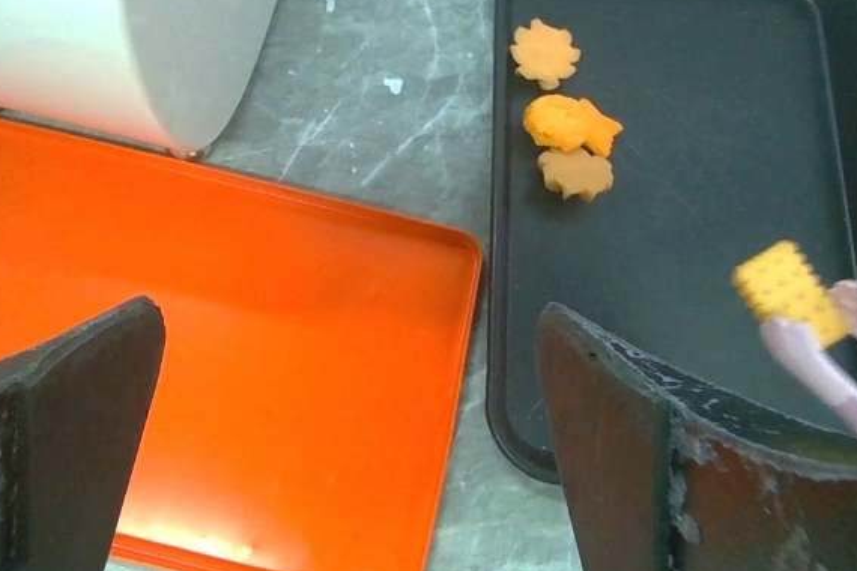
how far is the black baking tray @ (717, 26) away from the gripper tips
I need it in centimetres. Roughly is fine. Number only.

40

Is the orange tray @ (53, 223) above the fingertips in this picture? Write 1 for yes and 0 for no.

1

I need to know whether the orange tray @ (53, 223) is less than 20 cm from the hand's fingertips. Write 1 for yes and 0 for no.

0

